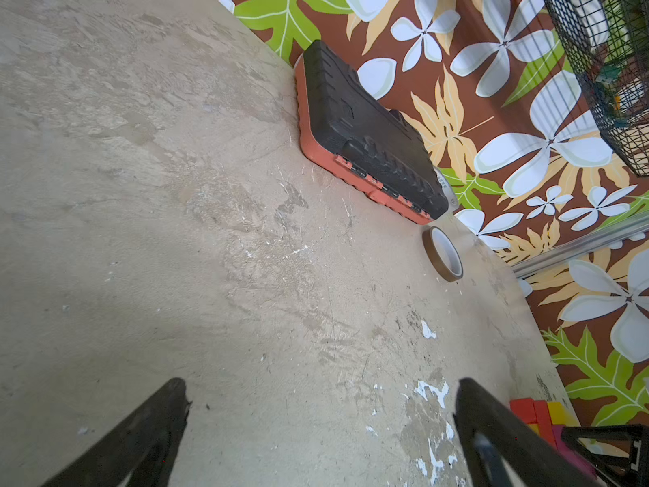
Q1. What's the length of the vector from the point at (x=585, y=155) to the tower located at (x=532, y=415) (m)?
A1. Around 0.505 metres.

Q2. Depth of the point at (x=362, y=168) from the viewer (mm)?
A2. Estimated at 340 millimetres.

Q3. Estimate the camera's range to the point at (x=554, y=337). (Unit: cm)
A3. The depth is 74.3 centimetres.

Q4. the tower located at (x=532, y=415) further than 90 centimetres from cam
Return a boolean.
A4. false

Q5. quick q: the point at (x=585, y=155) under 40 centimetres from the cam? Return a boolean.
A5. false

